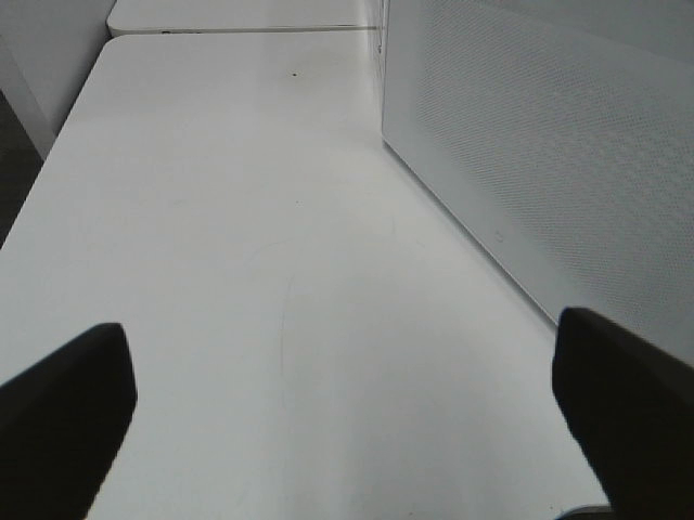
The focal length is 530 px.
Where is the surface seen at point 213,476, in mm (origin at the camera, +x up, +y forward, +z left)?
(-152, 342, 84)

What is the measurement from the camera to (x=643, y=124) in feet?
0.899

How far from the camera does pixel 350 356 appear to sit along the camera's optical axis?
0.395m

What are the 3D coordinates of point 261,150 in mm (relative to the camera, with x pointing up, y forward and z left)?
(89, 551, 86)

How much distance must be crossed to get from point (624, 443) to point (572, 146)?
0.257m

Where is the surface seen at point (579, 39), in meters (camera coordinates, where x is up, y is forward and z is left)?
(0.106, 0.292, -0.127)

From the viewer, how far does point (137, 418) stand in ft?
1.205

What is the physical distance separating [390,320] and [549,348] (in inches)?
4.65

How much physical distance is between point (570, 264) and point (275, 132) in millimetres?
332

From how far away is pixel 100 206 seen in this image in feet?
1.642

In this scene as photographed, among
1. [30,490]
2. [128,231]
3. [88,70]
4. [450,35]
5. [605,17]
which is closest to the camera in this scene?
[30,490]

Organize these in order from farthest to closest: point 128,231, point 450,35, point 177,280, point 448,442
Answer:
point 128,231, point 177,280, point 450,35, point 448,442

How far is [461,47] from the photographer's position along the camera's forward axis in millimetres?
384

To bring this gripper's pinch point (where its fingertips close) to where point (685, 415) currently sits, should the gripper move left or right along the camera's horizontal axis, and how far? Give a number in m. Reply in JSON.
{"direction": "right", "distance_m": 0.051}

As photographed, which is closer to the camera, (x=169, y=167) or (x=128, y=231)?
(x=128, y=231)

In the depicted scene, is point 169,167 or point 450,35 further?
point 169,167

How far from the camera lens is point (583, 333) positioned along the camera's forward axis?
0.109 m

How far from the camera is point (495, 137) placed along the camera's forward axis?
384 mm

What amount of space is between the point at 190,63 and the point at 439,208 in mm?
371

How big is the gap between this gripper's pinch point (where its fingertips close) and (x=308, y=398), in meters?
0.268

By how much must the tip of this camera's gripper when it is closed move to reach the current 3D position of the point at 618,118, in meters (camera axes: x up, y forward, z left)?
(0.094, 0.166, -0.145)

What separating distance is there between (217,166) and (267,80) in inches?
6.07

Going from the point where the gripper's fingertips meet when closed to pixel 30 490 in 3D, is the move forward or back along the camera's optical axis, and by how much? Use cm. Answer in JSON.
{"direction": "back", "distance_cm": 3.6}

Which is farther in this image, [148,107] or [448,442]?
[148,107]

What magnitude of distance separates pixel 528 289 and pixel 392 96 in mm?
213

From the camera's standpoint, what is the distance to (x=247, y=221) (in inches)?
19.10

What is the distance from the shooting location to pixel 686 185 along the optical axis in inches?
10.41
